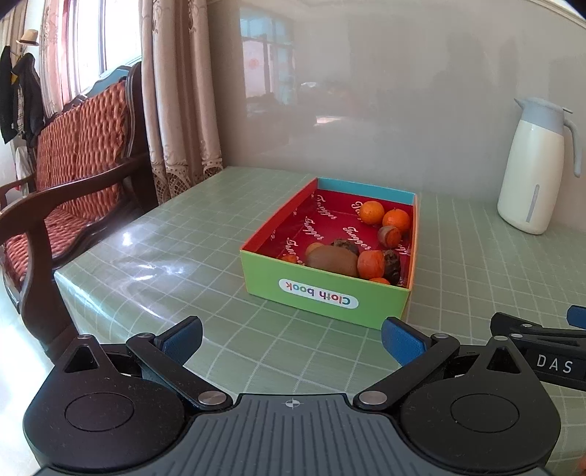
Give me the range from the camera to the spot at pixel (352, 85).
53.1 centimetres.
Give me the depth of the spot at pixel (268, 140).
69.2 centimetres.
Is the spot at pixel (460, 147) less than 30 centimetres out from the lens? Reply YES or NO.
NO.
Could you estimate how far the spot at pixel (325, 358) is from the camera?
22.3 centimetres.
Depth of the spot at pixel (382, 397) from the viewer?
6.1 centimetres.
Looking at this photo, what's the depth of the spot at pixel (179, 233)?
42.0 centimetres.
Where along the depth axis is the spot at pixel (90, 219), counting from the camera?
90.6 centimetres.
